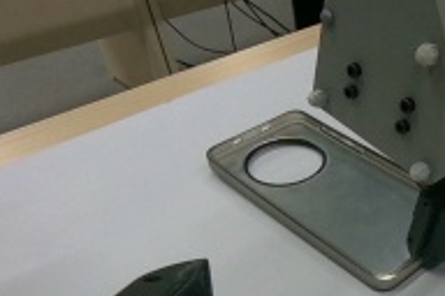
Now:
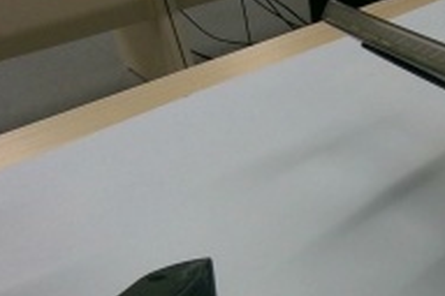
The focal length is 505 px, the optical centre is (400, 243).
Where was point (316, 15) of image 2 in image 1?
[303, 22]
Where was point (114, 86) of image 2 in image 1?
[99, 95]
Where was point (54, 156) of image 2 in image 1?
[40, 158]
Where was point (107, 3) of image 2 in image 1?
[92, 12]
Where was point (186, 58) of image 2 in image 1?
[171, 66]
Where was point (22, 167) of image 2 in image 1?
[8, 170]
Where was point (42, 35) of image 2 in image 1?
[26, 44]
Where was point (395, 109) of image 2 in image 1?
hidden
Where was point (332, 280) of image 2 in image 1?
[308, 271]
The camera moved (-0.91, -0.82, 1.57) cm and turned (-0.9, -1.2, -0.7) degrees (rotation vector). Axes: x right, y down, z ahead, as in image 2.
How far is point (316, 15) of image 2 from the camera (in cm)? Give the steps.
Match in image 1: (303, 22)
Lens distortion: small
Without the rotation = (303, 22) rotated by (0.9, 1.2, 0.7) degrees = (316, 12)
Shift in y = 12 - 15 = -3 px, too small to triangulate
Estimated depth ≈ 150.9 cm
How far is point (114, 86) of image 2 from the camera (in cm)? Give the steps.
Match in image 1: (99, 95)
Lens distortion: small
Without the rotation = (99, 95) rotated by (0.9, 1.2, 0.7) degrees = (114, 85)
Shift in y = 85 - 86 = -1 px, too small to triangulate
Estimated depth ≈ 189.2 cm
